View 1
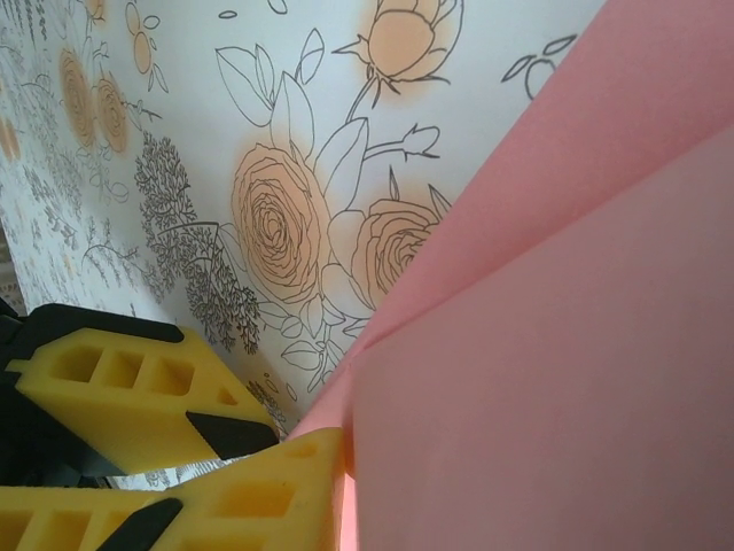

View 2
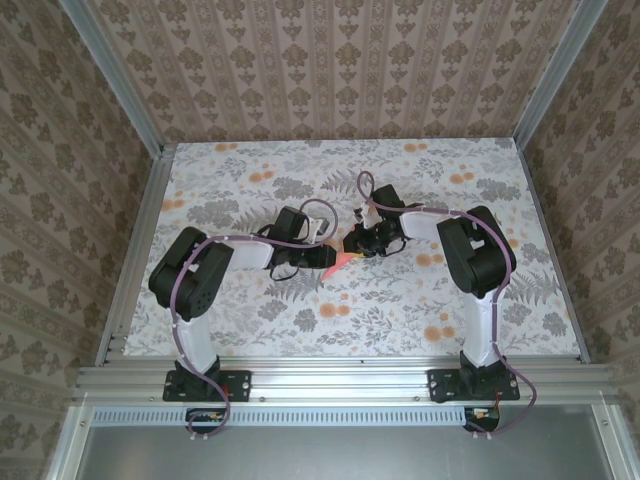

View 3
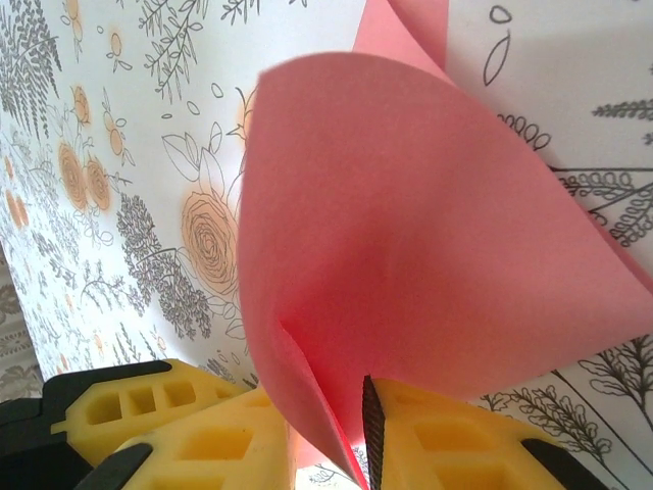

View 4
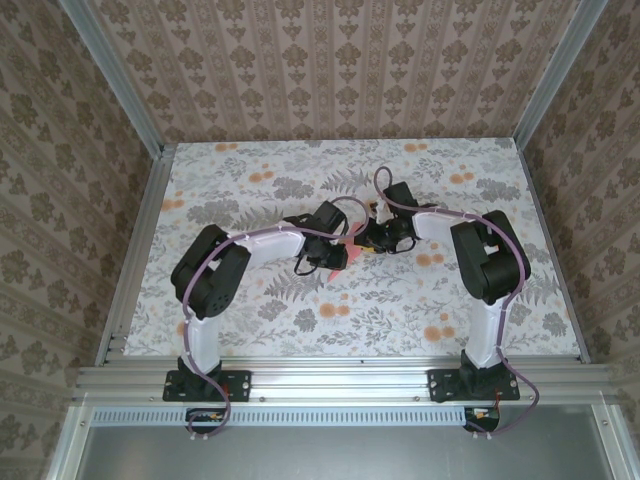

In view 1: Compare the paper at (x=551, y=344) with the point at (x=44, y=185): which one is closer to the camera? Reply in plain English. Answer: It's the paper at (x=551, y=344).
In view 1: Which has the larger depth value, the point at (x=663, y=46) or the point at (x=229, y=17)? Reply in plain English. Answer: The point at (x=229, y=17) is the more distant one.
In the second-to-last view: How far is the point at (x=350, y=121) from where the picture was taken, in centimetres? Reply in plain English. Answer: Roughly 6.9 cm.
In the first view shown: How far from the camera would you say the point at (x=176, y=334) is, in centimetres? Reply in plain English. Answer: The point at (x=176, y=334) sits about 12.6 cm away.
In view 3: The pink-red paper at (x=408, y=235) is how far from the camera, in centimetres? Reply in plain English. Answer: 7.6 cm from the camera.
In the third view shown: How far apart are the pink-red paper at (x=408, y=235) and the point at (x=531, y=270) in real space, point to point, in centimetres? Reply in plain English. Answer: Looks like 2.2 cm.
